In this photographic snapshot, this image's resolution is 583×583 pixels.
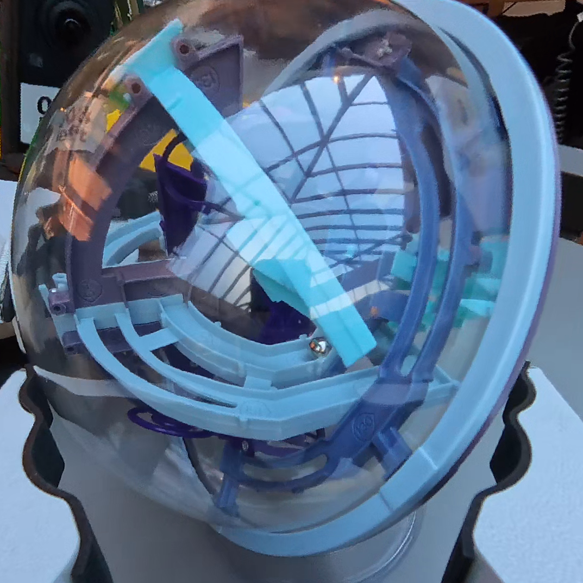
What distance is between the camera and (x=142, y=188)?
0.104m

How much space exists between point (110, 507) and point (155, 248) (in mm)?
181

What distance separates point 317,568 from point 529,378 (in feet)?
0.436

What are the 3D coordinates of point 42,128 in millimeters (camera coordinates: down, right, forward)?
(-39, -63, 119)

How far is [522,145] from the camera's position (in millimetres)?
98

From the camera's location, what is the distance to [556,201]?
0.305 feet

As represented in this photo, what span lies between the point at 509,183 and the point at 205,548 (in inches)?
7.60

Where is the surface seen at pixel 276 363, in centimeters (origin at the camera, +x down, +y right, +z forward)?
(1.7, -0.3, 9.6)

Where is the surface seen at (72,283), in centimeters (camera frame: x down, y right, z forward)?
(-0.1, -5.2, 10.5)

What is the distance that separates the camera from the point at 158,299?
0.102 metres

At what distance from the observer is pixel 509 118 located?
0.101m

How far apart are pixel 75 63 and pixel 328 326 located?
0.702 ft

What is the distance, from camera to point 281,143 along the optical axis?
0.331ft

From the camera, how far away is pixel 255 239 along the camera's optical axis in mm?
97

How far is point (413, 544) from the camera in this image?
0.600 feet

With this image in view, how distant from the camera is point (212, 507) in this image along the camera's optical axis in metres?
0.102
